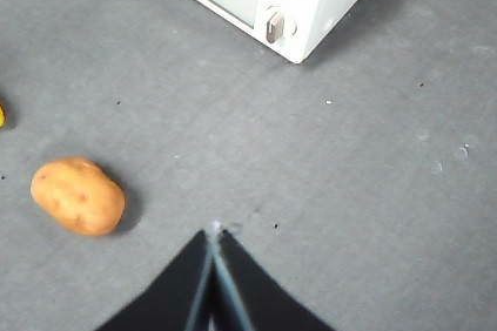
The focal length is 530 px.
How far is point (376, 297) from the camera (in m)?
0.50
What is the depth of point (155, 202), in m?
0.53
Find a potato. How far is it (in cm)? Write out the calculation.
Position in the image: (71, 188)
Endpoints: (47, 163), (112, 229)
Size in the image = sqrt((112 - 47)^2 + (229 - 163)^2) = 93 px
Physical size ≈ 8.8 cm
Depth = focal length * physical size / size in the image = 530 * 8.8 / 93 = 50.2 cm
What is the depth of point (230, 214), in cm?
53.0
